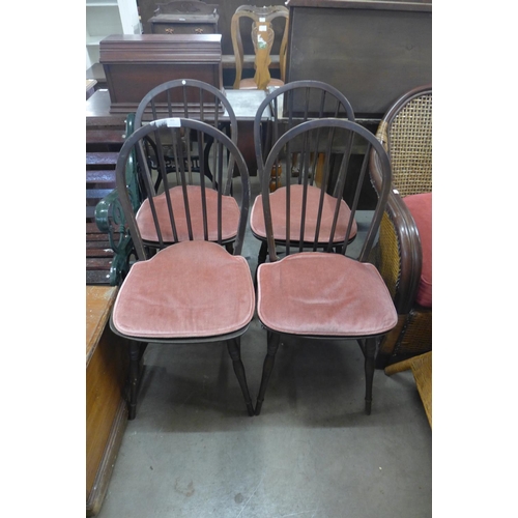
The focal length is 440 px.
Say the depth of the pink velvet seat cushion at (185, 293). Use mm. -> 1284 mm, roughly.
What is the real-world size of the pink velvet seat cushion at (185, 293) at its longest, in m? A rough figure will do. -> 0.41 m or so.
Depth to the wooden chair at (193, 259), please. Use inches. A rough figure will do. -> 54 in, roughly.
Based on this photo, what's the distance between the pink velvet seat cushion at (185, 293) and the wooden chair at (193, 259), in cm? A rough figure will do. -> About 14 cm, straight-line.
